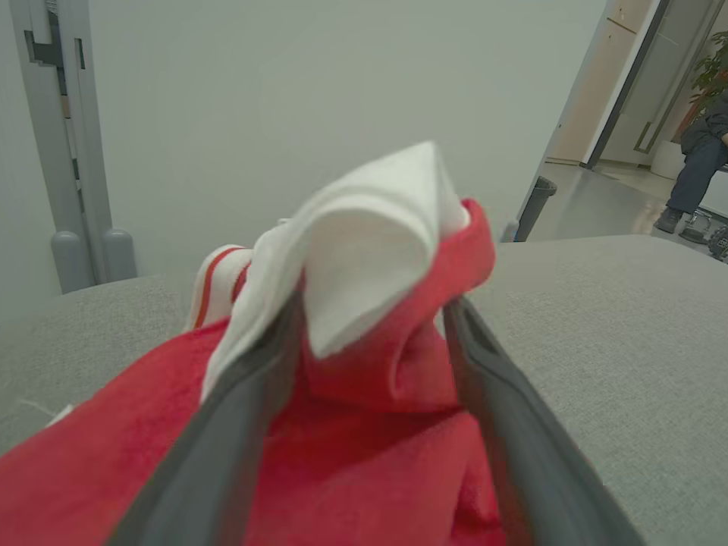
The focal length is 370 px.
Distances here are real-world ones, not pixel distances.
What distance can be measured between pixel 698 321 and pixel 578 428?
0.306 m

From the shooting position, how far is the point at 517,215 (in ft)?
3.471

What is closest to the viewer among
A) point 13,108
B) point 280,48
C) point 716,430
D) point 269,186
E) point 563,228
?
point 716,430

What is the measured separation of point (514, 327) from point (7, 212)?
67.3 centimetres

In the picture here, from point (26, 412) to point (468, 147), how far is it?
84.8 cm

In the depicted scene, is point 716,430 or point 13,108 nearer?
point 716,430

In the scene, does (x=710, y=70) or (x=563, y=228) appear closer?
(x=563, y=228)

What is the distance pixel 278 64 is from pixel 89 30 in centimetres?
24.6

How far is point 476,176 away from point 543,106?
0.226m

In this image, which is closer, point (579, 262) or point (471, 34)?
point (579, 262)

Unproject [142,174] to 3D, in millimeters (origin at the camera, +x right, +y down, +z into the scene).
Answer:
(-339, -151, 561)

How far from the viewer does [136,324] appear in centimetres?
25.7

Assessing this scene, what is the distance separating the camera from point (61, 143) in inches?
19.41

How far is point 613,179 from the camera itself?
350.3 cm

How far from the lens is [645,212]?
2.644 metres

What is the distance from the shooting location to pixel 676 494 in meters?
0.212

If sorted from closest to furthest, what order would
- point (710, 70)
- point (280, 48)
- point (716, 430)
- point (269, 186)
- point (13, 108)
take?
1. point (716, 430)
2. point (13, 108)
3. point (280, 48)
4. point (269, 186)
5. point (710, 70)

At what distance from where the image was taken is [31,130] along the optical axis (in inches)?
18.47

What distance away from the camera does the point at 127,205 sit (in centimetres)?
57.2

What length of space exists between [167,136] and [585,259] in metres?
0.631

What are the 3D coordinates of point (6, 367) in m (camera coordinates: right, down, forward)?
(-0.226, 0.060, 0.224)

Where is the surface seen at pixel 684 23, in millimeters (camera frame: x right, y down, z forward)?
(2984, -2329, 3316)

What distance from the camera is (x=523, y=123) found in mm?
879
